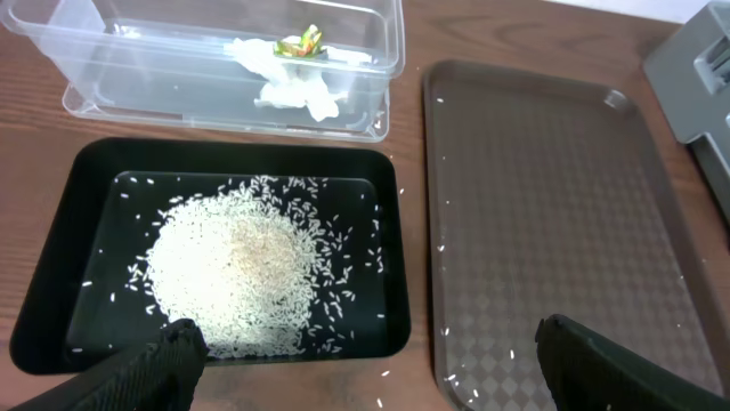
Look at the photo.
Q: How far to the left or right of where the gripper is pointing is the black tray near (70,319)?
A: 22.8 centimeters to the left
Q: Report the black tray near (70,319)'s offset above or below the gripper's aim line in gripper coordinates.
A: 12.9 centimeters down
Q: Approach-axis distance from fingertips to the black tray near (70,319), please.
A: 14.3 centimeters
